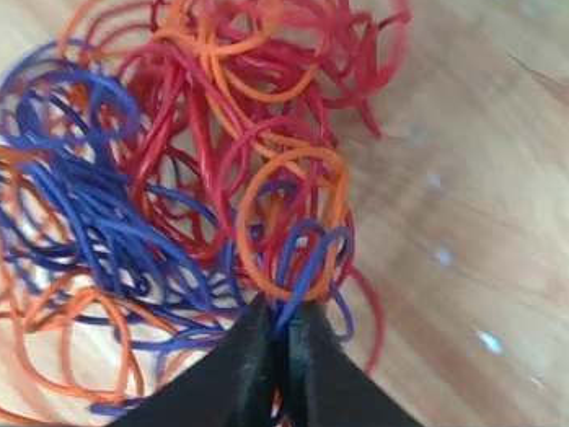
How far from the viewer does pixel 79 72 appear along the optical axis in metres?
0.17

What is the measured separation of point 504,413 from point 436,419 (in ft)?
0.06

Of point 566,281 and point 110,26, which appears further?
point 110,26

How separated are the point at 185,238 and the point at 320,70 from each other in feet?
0.21

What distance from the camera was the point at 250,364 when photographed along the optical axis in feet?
0.33

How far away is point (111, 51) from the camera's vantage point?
221 mm

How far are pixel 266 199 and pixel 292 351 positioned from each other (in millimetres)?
55

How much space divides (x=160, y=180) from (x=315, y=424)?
4.63 inches

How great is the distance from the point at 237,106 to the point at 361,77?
48mm

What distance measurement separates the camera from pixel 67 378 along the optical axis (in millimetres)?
223

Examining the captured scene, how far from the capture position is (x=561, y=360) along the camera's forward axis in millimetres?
183

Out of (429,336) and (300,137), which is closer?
(300,137)

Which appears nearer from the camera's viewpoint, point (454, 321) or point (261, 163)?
point (261, 163)

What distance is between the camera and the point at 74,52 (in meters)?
0.23

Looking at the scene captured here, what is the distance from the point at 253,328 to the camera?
0.12 m

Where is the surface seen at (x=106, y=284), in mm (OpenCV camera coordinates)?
(-44, 18, 175)

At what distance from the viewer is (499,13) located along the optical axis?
19.0 cm

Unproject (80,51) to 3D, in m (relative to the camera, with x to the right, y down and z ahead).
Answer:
(-0.065, -0.052, 0.228)

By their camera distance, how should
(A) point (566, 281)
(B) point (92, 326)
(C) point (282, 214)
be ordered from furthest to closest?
(B) point (92, 326) → (A) point (566, 281) → (C) point (282, 214)

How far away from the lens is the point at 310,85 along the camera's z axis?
0.18 meters

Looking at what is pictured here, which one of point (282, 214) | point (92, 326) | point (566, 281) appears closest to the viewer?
point (282, 214)

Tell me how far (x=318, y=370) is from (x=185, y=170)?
0.332 ft

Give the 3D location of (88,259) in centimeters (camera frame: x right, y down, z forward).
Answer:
(-4.7, 1.1, 17.2)
